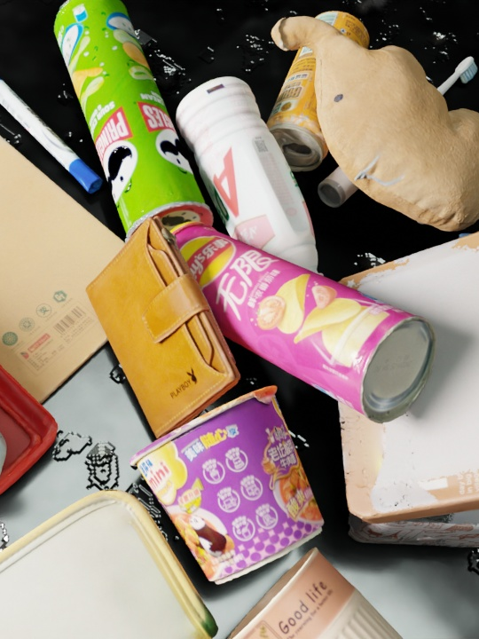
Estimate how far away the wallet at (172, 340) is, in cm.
57.6
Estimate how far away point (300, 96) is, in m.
0.689
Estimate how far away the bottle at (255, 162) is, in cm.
65.5
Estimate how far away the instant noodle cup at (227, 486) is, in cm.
53.9
